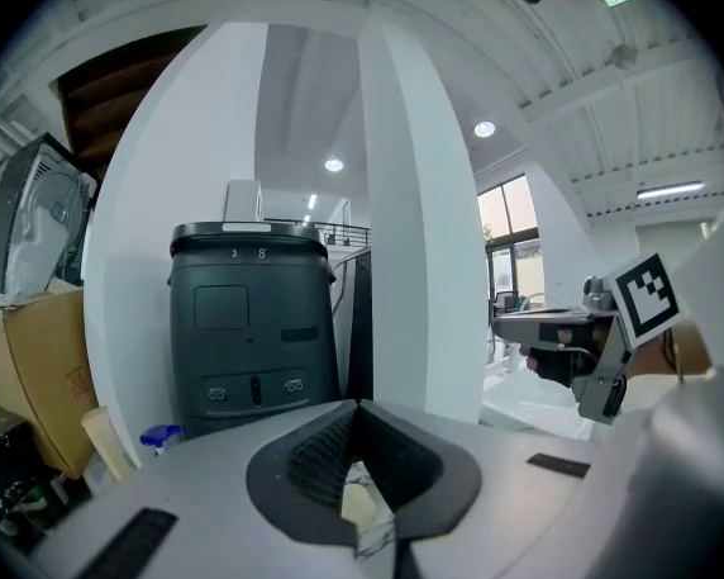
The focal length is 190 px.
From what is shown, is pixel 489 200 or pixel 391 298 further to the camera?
pixel 489 200

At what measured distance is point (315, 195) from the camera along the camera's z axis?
18.312ft

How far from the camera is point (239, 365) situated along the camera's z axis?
46.3 cm

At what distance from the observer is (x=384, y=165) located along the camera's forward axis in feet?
1.560

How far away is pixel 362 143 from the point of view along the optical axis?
14.294ft

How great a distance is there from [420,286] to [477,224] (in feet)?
0.805

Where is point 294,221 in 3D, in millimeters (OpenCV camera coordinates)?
(-2048, -2116, 5511)

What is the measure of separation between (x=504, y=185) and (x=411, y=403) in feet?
22.003

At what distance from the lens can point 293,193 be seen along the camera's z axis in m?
5.312

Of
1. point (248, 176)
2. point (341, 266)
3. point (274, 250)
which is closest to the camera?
point (274, 250)

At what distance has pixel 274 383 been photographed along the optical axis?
19.70 inches

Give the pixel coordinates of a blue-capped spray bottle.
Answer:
(160, 439)

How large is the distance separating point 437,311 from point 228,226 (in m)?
0.545

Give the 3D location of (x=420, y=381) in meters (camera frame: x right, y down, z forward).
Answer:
(0.119, 0.184, 0.349)

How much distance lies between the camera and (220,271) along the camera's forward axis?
18.43 inches

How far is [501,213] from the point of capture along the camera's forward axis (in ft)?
15.613

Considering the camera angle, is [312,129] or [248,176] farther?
[312,129]

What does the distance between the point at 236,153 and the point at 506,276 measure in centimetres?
631.1

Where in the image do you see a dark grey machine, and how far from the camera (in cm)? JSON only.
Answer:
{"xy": [249, 326], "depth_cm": 48.9}
